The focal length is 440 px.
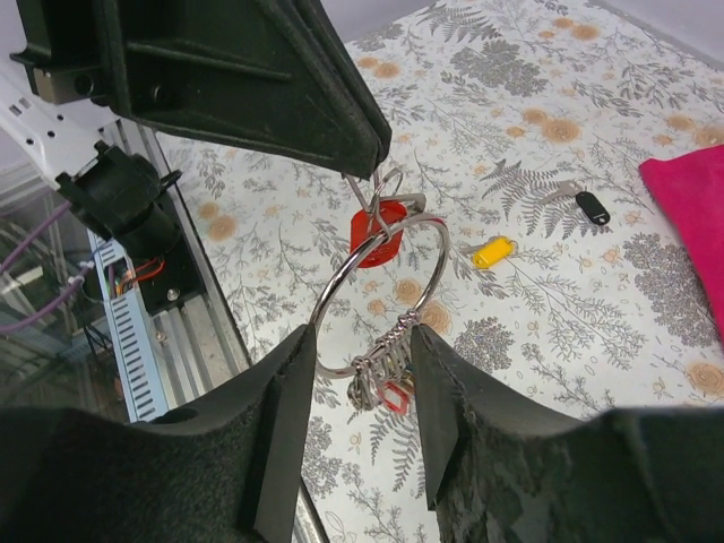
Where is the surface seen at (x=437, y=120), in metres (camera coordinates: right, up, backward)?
(0.098, 0.214, -0.607)

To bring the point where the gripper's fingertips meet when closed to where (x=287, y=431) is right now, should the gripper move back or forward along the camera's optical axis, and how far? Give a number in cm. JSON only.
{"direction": "back", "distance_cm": 5.4}

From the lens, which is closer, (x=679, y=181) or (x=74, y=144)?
(x=74, y=144)

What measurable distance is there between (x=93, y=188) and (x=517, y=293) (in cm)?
43.5

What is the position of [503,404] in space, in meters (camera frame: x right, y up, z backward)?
(0.025, -0.023, -0.080)

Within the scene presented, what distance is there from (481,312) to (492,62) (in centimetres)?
41.6

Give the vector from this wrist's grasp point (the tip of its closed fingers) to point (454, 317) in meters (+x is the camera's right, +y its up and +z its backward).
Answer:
(0.091, -0.023, -0.304)

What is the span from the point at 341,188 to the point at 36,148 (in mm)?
316

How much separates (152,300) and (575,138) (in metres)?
0.551

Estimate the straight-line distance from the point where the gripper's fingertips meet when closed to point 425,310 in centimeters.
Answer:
32.0

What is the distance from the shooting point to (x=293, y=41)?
0.122 m

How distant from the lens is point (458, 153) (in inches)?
22.41

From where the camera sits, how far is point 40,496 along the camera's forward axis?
0.030m

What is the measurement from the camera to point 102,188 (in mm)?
430

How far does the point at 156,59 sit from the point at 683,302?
48.2 centimetres

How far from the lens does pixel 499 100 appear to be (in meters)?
0.610

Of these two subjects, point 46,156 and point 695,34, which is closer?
point 46,156

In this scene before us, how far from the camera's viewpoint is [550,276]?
0.461 metres

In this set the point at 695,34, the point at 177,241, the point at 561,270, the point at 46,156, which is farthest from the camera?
the point at 695,34

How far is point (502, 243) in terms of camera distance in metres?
0.483

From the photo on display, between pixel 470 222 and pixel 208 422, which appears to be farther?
pixel 470 222

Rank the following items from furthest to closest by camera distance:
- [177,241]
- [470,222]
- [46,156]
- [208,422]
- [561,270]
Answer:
[177,241], [470,222], [561,270], [46,156], [208,422]

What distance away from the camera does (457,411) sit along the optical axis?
7.8cm

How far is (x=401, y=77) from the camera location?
26.28 inches

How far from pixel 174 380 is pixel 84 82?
1.275ft

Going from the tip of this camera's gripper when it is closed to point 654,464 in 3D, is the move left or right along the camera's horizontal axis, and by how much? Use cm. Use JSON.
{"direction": "right", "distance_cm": 2.1}

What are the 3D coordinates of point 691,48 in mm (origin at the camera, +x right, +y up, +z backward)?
(453, 318, -610)
